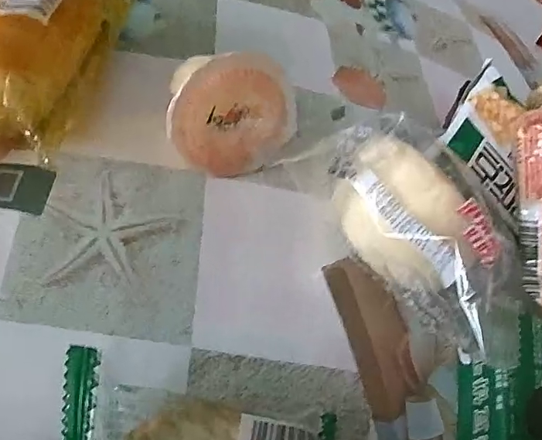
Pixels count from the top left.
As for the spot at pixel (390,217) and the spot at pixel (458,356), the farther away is the spot at pixel (458,356).
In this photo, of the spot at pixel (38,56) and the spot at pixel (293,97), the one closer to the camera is the spot at pixel (38,56).
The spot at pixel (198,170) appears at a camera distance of 17 centimetres.
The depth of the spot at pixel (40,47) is 14 centimetres.
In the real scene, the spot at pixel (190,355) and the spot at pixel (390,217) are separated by 7 centimetres, point to point.
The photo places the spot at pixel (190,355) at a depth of 14 centimetres.
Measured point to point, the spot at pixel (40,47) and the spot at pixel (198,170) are 7 centimetres apart.
